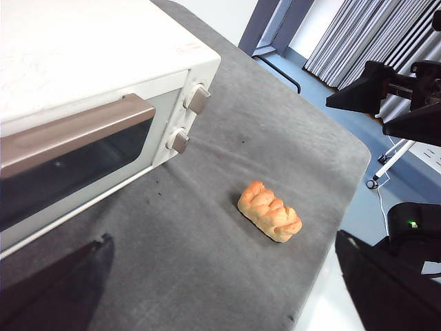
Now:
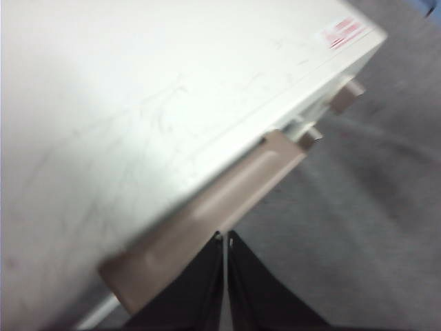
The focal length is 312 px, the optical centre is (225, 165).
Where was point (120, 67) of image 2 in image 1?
[8, 32]
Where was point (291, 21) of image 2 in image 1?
[150, 36]
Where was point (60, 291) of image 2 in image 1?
out of view
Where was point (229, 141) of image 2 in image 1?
[91, 85]
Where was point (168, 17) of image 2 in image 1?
[53, 15]
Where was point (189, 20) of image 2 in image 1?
[70, 19]
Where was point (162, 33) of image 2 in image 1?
[46, 22]
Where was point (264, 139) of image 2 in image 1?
[124, 96]
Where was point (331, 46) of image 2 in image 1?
[179, 53]
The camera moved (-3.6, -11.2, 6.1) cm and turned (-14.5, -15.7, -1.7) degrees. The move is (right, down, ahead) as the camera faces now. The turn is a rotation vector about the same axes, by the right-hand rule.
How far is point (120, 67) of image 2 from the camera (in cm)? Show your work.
Match in image 1: (8, 32)
Lens distortion: small
With the camera's turn undone = (8, 32) rotated by (14.5, 15.7, 1.7) degrees = (101, -52)
Shift in y = -52 - 67 = -119 px
Pixels from centre = -52 - 165 = -217 px
Depth = (focal length · move down - pixels from centre · move ahead) / shift = (312 · (-11.2) - (-217) · 6.1) / (-119) = (-3494.4 - (-1323.7)) / (-119) = -2170.7 / (-119) = 18.2 cm
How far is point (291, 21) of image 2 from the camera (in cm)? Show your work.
Match in image 1: (150, 36)
Lens distortion: small
With the camera's turn undone = (150, 36) rotated by (14.5, 15.7, 1.7) degrees = (238, -66)
Shift in y = -66 - 21 = -87 px
Pixels from centre = -66 - 165 = -231 px
Depth = (focal length · move down - pixels from centre · move ahead) / shift = (312 · (-11.2) - (-231) · 6.1) / (-87) = (-3494.4 - (-1409.1)) / (-87) = -2085.3 / (-87) = 24.0 cm
